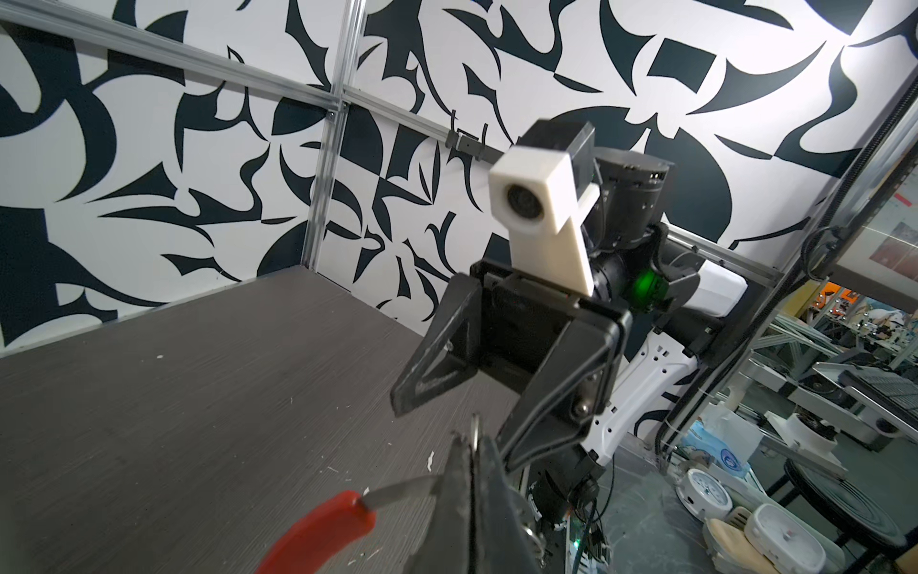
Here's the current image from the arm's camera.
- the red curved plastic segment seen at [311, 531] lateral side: left
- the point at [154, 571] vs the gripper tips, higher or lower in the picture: lower
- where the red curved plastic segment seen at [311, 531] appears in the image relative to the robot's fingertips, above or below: below
